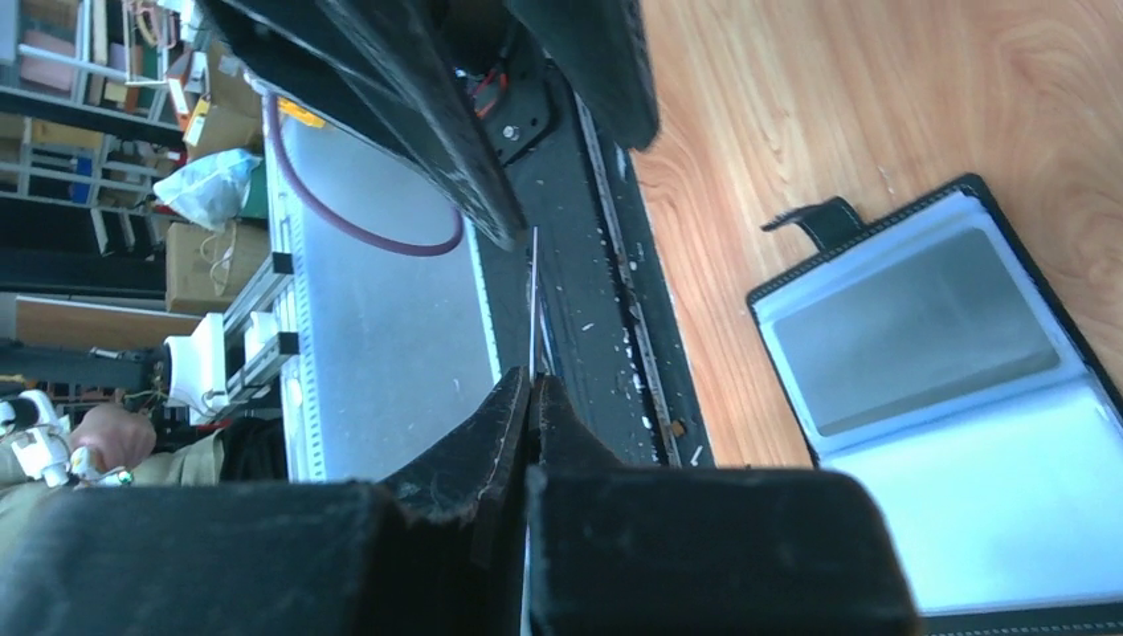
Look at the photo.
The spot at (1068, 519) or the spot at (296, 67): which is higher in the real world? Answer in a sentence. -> Of the spot at (1068, 519) and the spot at (296, 67), the spot at (296, 67) is higher.
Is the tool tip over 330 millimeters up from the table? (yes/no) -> no
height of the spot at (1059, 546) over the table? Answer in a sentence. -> The spot at (1059, 546) is 16 millimeters above the table.
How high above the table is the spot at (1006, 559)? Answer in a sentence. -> Relative to the table, the height of the spot at (1006, 559) is 17 millimeters.
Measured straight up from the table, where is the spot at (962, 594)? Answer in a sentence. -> Relative to the table, the height of the spot at (962, 594) is 18 millimeters.
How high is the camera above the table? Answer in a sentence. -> The lens's height over the table is 261 millimeters.
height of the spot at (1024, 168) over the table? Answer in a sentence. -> The spot at (1024, 168) is 0 millimeters above the table.
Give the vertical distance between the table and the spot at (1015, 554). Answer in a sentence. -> Relative to the table, the height of the spot at (1015, 554) is 17 millimeters.
